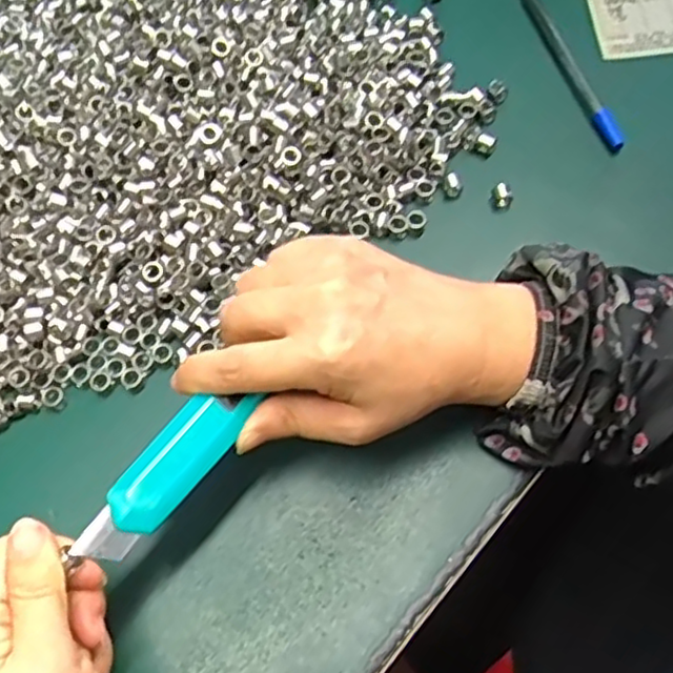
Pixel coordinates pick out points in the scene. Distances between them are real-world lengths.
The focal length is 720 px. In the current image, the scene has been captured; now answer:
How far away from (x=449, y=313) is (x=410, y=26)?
9.21 inches

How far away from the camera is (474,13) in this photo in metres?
0.482

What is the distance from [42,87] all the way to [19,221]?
0.283 feet

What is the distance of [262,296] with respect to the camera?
0.962 feet

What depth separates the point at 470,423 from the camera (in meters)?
0.339

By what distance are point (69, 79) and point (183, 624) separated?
1.008 ft

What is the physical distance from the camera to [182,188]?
1.270 feet

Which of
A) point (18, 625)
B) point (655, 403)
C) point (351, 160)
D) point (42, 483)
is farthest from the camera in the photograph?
point (351, 160)

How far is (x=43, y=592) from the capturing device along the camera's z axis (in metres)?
0.252

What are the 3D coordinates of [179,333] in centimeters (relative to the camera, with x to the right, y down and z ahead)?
(-8.0, -0.1, 36.2)

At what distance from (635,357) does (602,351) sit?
0.024 metres

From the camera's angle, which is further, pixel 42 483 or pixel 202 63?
pixel 202 63

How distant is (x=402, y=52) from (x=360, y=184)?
3.91 inches

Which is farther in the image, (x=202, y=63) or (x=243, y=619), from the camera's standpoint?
(x=202, y=63)

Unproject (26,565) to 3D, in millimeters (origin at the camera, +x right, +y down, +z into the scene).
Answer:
(-112, 83, 253)

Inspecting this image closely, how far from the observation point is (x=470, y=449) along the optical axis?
0.338 m

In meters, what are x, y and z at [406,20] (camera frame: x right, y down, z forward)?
(0.042, -0.191, 0.446)

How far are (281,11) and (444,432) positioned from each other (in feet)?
0.926

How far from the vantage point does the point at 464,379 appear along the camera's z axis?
296 mm

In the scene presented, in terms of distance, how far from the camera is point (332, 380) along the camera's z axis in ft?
0.899

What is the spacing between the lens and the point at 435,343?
28.7 cm

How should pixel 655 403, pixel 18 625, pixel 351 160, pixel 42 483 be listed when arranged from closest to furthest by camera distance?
pixel 18 625, pixel 655 403, pixel 42 483, pixel 351 160

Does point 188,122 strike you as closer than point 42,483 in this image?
No
